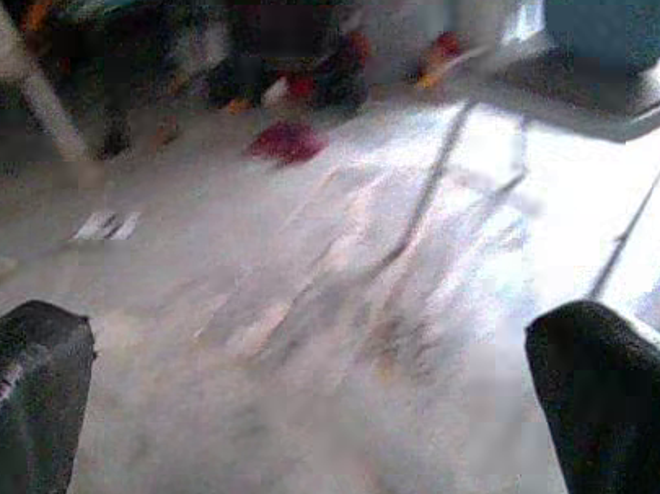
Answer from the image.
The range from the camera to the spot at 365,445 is 1.039m.
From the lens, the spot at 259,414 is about 1.082m away.
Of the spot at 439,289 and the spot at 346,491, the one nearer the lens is the spot at 346,491.
